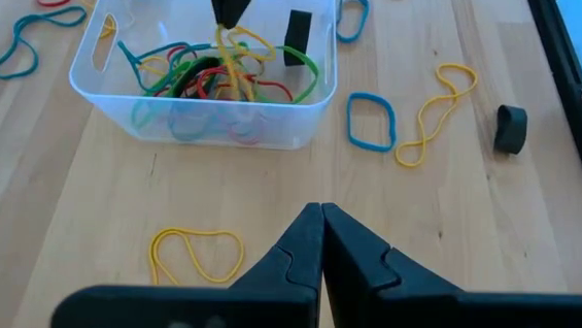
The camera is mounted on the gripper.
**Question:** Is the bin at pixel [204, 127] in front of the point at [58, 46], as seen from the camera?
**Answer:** yes

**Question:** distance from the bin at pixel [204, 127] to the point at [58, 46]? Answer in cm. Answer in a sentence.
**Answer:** A straight line from the bin at pixel [204, 127] to the point at [58, 46] would be 21.5 cm long.

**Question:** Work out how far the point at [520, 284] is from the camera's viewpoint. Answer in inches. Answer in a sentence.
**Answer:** The depth of the point at [520, 284] is 10.6 in.

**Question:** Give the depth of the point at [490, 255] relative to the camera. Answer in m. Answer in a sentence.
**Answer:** From the viewpoint of this photo, the point at [490, 255] is 0.277 m away.

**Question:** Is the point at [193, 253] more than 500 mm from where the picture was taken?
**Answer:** no

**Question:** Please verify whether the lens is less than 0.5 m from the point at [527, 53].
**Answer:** yes

